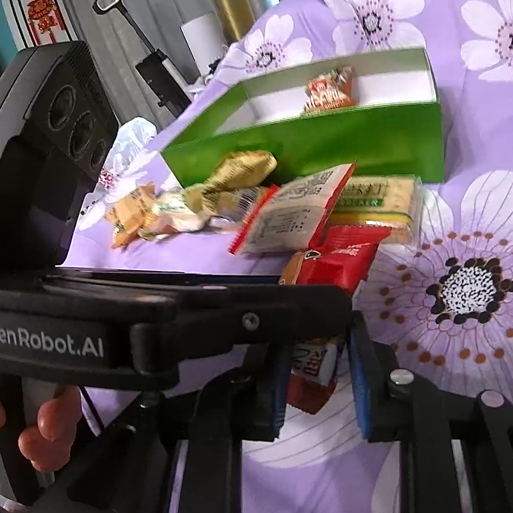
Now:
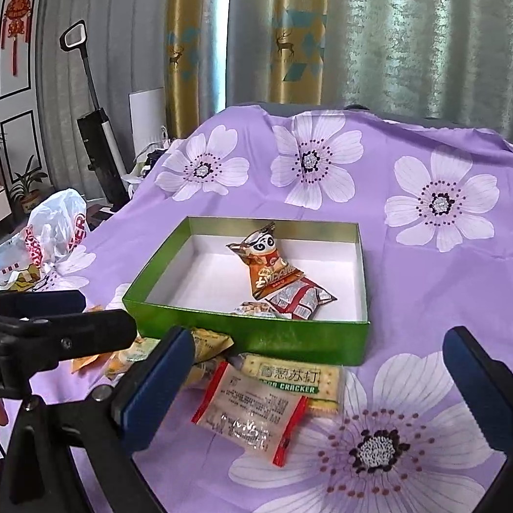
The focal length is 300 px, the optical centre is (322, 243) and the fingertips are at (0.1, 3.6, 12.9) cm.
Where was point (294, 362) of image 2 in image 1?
[356, 178]
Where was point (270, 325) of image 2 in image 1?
[318, 126]
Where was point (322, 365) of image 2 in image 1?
[390, 178]
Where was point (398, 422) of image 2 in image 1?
[499, 249]
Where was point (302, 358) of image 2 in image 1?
[365, 171]
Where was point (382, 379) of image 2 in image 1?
[473, 195]
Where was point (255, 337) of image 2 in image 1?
[303, 150]
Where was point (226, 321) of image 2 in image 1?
[266, 132]
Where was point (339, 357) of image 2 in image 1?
[414, 169]
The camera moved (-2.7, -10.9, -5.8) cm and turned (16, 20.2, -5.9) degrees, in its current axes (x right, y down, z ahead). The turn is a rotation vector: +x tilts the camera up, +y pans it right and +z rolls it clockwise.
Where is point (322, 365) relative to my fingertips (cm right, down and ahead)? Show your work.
Same point in image 1: (390, 178)
Lens distortion: too large to triangulate
Depth by eye ≈ 28.8 cm
Right of the camera ≈ 0.0 cm
Down from the camera ≈ 12.5 cm
From the fingertips = (right, down, depth) - fingertips = (0.0, 12.5, 28.8) - (0.1, 3.6, 12.9) = (-0.1, 8.9, 15.9) cm
Between the fingers? no
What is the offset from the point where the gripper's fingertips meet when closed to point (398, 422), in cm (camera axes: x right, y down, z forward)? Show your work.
Same point in image 1: (499, 249)
Lens distortion: too large to triangulate
Depth by eye ≈ 24.3 cm
Right of the camera ≈ 7.2 cm
Down from the camera ≈ 17.1 cm
From the fingertips = (right, down, depth) - fingertips = (7.2, 17.1, 24.3) - (0.1, 3.6, 12.9) = (7.1, 13.5, 11.4) cm
Between the fingers? no
